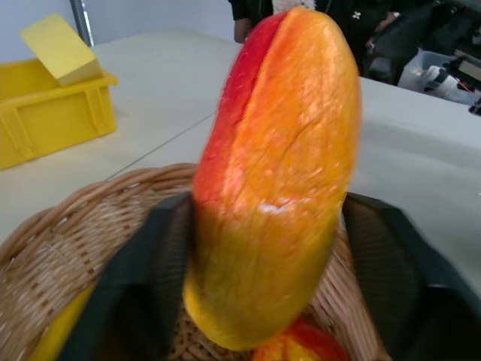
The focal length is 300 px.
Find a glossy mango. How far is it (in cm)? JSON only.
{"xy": [273, 180], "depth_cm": 7.9}
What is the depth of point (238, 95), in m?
0.086
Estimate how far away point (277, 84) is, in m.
0.082
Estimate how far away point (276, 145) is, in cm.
8.1
